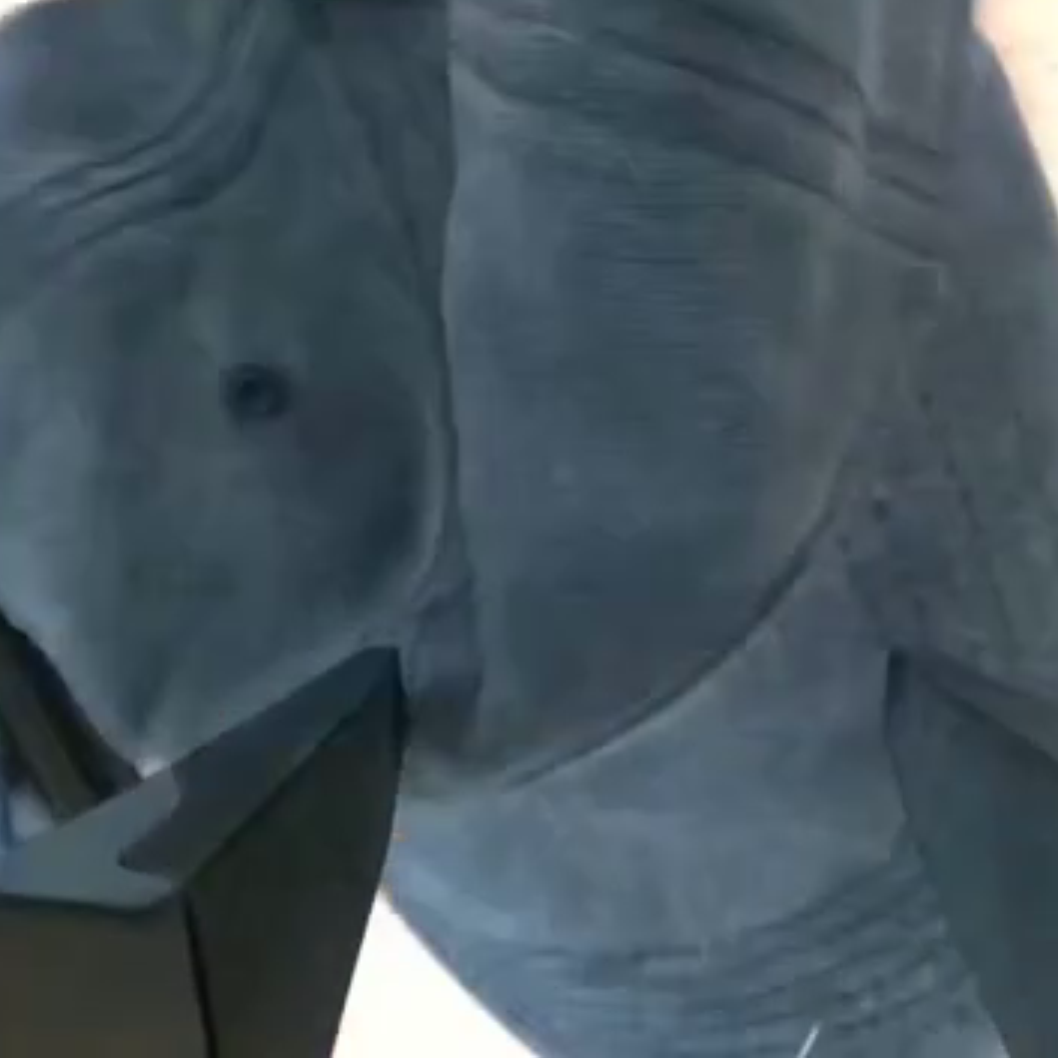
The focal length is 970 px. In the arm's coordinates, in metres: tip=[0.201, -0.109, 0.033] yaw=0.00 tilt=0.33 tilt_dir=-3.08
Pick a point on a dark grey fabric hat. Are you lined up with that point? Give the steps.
Dark grey fabric hat: at (585, 430)
Going straight down, the gripper lands at: (676, 649)
Error right in the picture ≈ -0.013 m
Error up in the picture ≈ 0.026 m
Picture right, in the arm's axes = (cos(yaw), sin(yaw)) = (cos(0.00), sin(0.00)) = (1.000, 0.000)
Picture up, in the arm's axes = (-sin(yaw), cos(yaw)) = (0.000, 1.000)
Move = error right × picture right + error up × picture up = -0.013 × (1.000, 0.000) + 0.026 × (0.000, 1.000) = (-0.013, 0.026) m
Target = tip + move = (0.201, -0.109) + (-0.013, 0.026) = (0.188, -0.083) m
Distance to move = √((-0.013)² + 0.026²) = 0.029 m
Lined up (within 0.02 m)? 0.029 ≥ 0.02, so no
